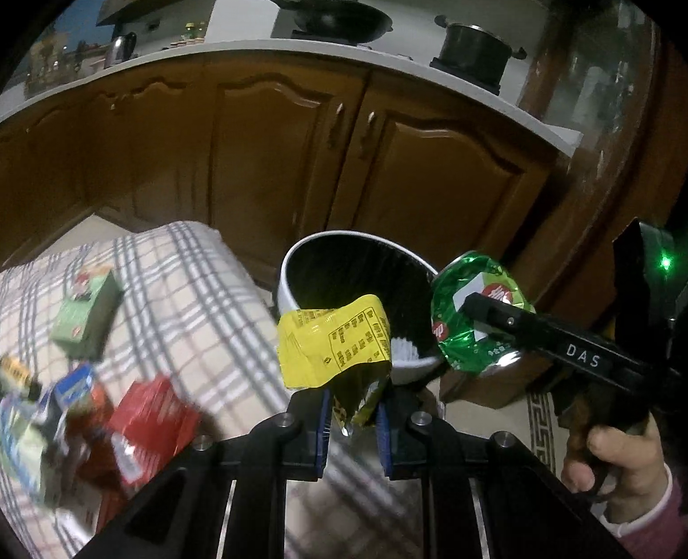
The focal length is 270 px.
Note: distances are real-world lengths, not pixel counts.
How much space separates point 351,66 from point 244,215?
19.65 inches

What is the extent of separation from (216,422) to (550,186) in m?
0.81

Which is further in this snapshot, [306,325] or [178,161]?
[178,161]

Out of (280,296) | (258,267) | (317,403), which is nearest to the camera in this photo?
(317,403)

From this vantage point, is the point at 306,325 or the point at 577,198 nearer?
the point at 306,325

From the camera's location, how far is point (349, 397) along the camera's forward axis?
0.10 metres

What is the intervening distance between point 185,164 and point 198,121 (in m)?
0.15

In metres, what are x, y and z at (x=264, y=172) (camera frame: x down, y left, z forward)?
(-0.277, 0.205, 0.662)

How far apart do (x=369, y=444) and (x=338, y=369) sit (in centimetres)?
11.8

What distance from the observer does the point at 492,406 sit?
0.83 meters

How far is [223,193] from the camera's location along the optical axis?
2.421ft

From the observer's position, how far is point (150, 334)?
7.61 inches

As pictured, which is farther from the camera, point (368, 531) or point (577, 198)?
point (577, 198)

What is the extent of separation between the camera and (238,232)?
800mm

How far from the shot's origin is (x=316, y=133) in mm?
567

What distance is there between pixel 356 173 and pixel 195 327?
499 millimetres

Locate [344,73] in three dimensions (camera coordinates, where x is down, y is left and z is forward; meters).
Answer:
(-0.439, 0.003, 0.470)

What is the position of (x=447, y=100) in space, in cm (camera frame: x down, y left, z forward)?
(-36.3, -20.4, 44.6)

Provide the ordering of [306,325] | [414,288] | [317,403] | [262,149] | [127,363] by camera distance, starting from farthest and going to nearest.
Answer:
[262,149], [414,288], [127,363], [306,325], [317,403]

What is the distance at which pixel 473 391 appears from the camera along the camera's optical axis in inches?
31.78

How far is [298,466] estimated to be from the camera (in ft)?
0.20

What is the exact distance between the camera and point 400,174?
1.863ft

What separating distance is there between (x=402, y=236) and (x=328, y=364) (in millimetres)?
582
